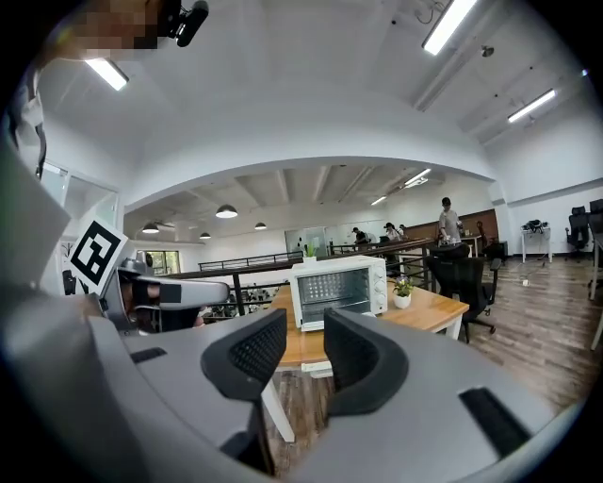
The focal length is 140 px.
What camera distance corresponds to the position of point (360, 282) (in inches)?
26.69

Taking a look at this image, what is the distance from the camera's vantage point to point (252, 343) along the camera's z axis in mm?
72

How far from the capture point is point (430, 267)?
103.0 cm

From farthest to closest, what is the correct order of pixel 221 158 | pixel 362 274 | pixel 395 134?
pixel 395 134
pixel 221 158
pixel 362 274

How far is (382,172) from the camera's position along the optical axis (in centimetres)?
423.2

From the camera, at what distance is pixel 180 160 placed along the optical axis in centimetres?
144.3

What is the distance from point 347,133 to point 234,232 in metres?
5.45

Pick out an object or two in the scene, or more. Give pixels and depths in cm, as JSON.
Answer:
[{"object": "oven", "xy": [338, 291], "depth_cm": 81.2}]

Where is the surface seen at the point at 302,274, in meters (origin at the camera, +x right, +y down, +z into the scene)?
(-0.008, 0.142, 0.565)

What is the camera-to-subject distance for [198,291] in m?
0.13

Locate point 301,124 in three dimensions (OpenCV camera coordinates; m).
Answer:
(-0.051, -1.489, 1.540)

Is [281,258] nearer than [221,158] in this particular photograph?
No

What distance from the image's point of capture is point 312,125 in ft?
5.10

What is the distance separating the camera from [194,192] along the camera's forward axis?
12.128ft

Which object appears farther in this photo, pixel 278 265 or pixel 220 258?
pixel 220 258

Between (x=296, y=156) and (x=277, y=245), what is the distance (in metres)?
4.77

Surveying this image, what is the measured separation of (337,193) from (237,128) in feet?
15.57

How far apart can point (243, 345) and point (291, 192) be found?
5.58 metres
